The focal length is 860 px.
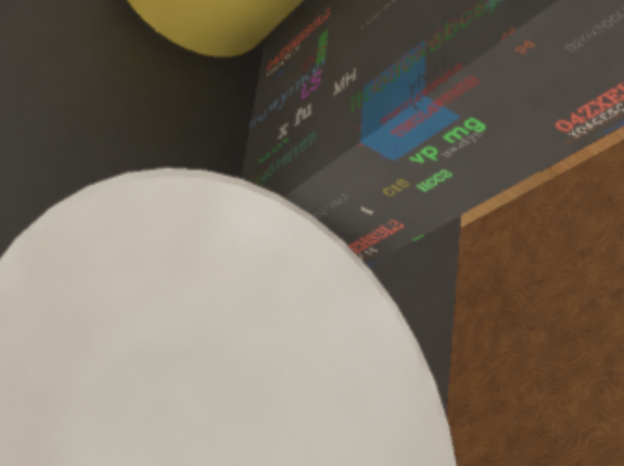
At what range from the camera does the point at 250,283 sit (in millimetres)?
332

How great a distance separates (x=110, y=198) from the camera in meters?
0.28

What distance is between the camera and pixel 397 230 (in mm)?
340

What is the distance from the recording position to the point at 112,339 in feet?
0.98

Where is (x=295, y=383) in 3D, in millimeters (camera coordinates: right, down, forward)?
(-7, 56, 337)

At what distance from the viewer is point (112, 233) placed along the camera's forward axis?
0.29 metres

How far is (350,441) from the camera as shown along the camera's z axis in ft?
1.09

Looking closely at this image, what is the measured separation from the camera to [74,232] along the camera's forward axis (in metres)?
0.28

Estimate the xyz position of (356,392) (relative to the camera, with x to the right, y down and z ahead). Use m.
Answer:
(0.016, 0.059, 0.338)

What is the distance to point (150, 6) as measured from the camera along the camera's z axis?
35.8 cm

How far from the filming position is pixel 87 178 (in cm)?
32.3
